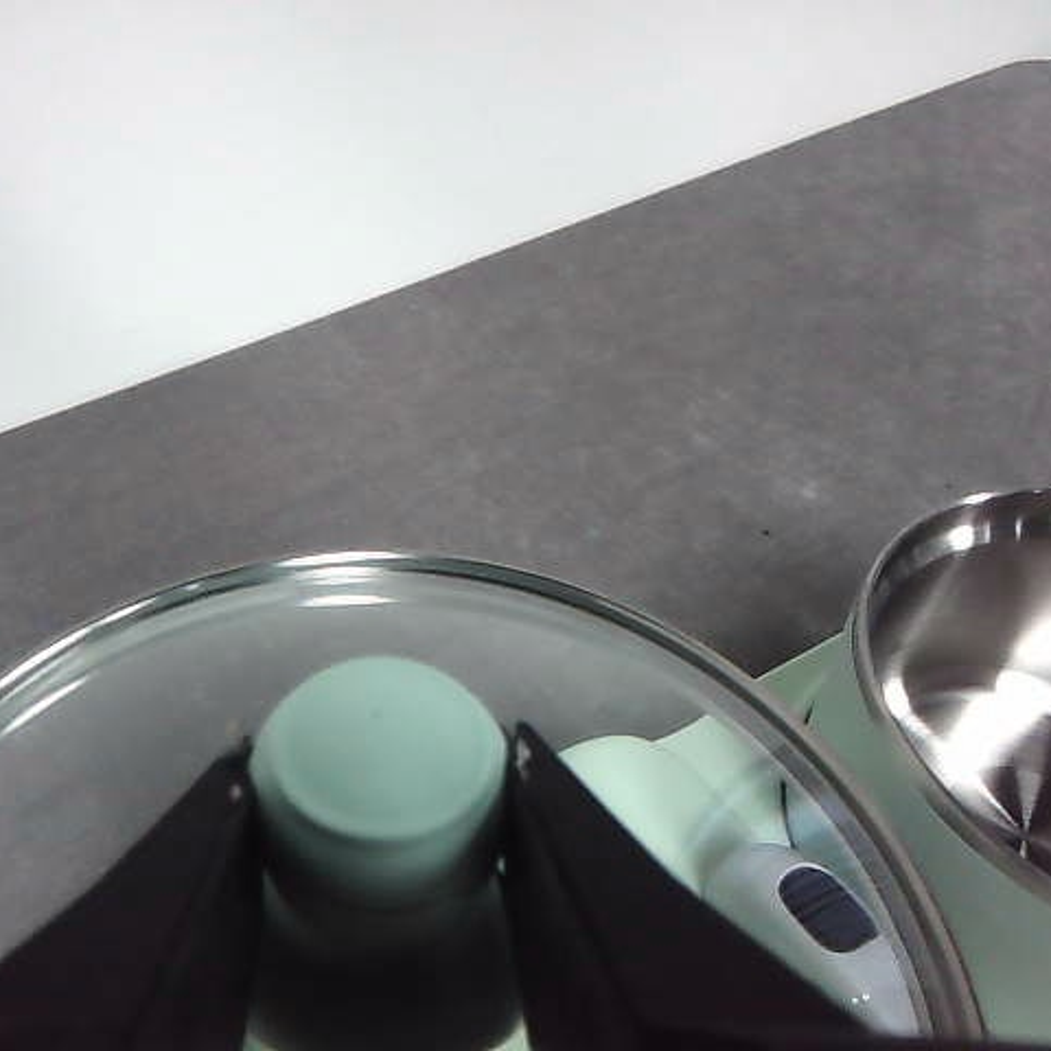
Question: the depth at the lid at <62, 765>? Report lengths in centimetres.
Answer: approximately 16.3 centimetres

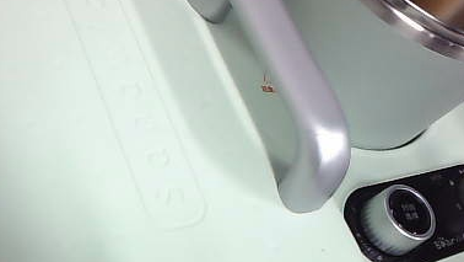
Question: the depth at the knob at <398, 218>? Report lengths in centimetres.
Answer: approximately 28.8 centimetres

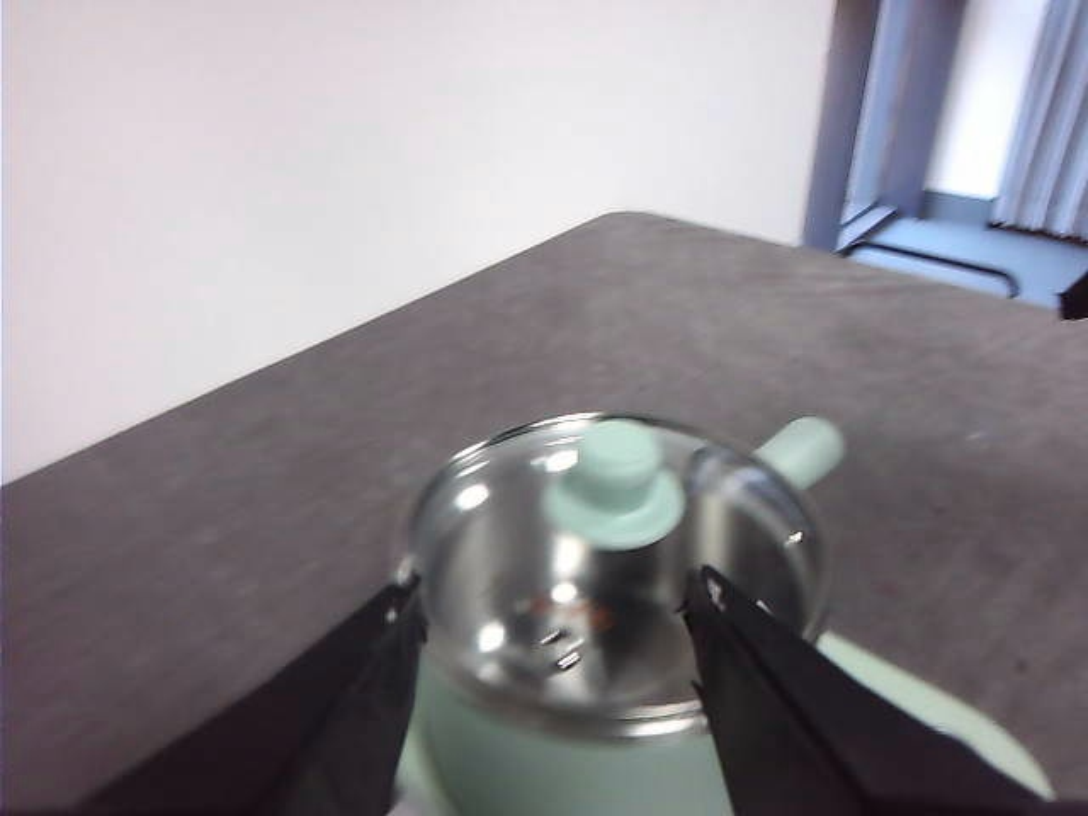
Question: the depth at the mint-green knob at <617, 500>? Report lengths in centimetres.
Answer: approximately 27.0 centimetres

